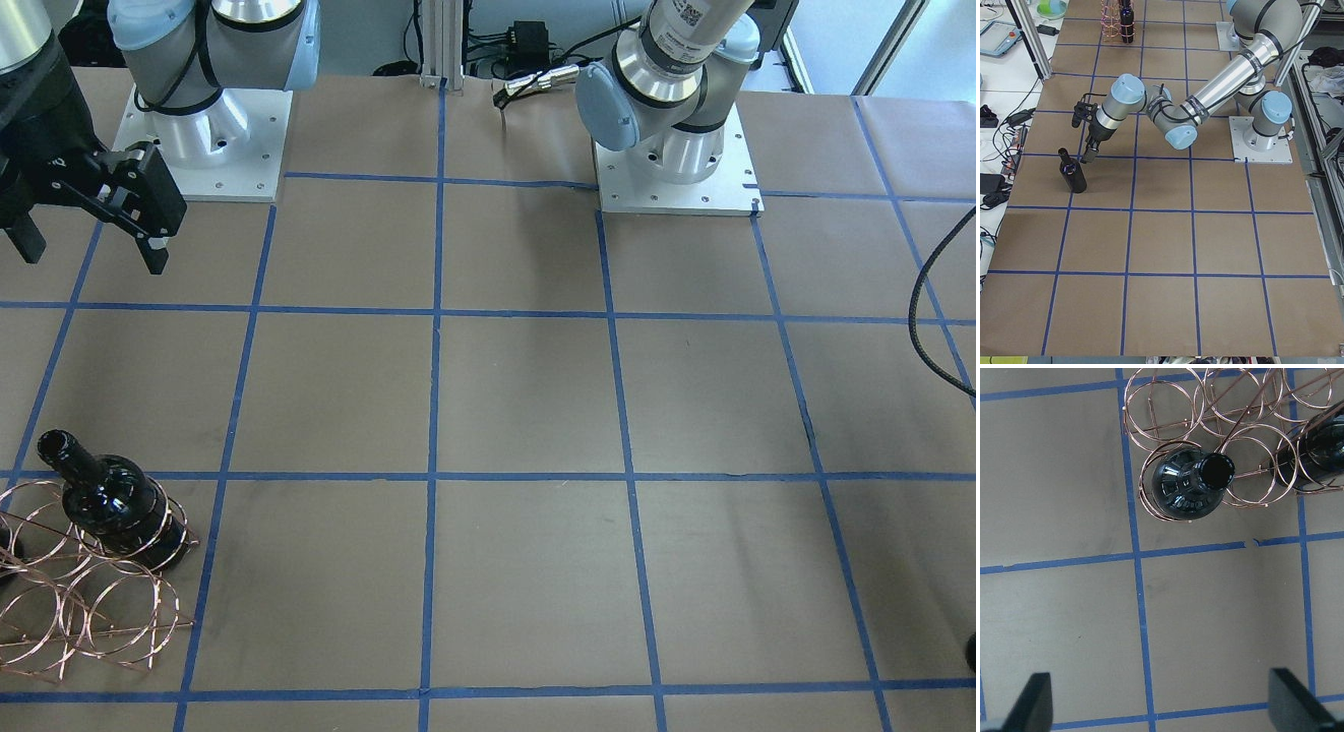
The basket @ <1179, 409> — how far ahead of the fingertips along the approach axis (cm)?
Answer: 35.6 cm.
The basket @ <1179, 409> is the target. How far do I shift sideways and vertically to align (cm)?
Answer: 5.4 cm to the right, 21.9 cm up.
